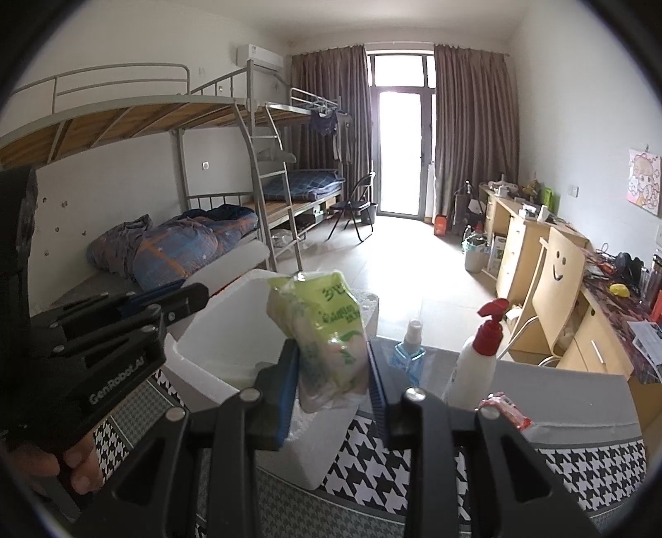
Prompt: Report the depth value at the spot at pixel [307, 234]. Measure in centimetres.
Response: The camera is 307.3 cm from the spot at pixel [307, 234].

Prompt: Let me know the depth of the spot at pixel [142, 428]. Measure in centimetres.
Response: Depth: 24.7 cm.

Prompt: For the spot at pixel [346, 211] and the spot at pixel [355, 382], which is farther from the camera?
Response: The farther one is the spot at pixel [346, 211].

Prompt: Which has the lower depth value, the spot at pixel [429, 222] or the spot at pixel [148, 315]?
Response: The spot at pixel [148, 315] is in front.

